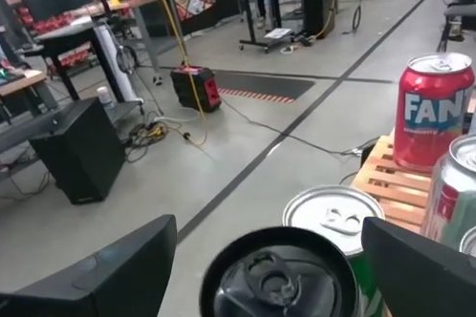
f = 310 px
> State the up/down offset of the can near <437, 79> from the gripper's pointing line in the end effector's frame.
In the tool frame, the up-or-down offset from the tool line to the can near <437, 79> is 4.1 centimetres up.
> Camera view: the can near <437, 79> left or right of the gripper?
With the gripper as reference, the can near <437, 79> sits to the right.
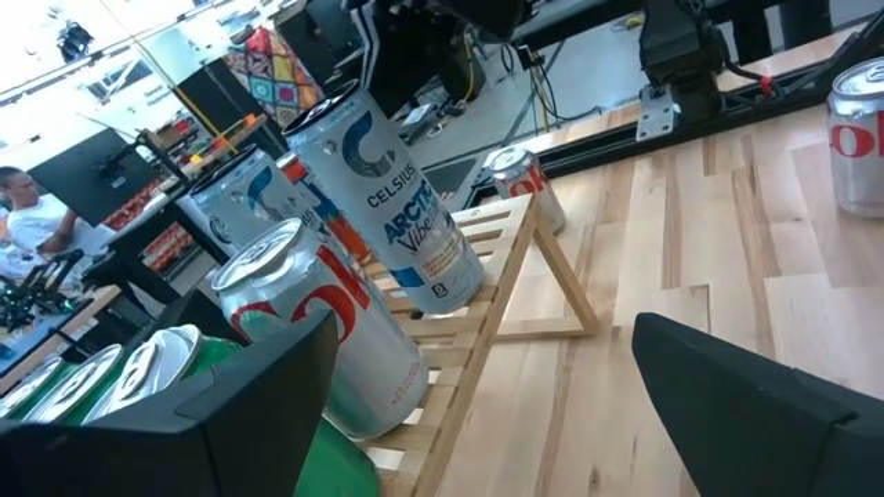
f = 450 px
> State the up/down offset of the green can near <37, 377> from the gripper's pointing line in the end effector's frame.
In the tool frame, the up-or-down offset from the tool line to the green can near <37, 377> is 10.3 centimetres down.
> Camera view: the green can near <37, 377> left or right of the gripper?
With the gripper as reference, the green can near <37, 377> sits to the left.
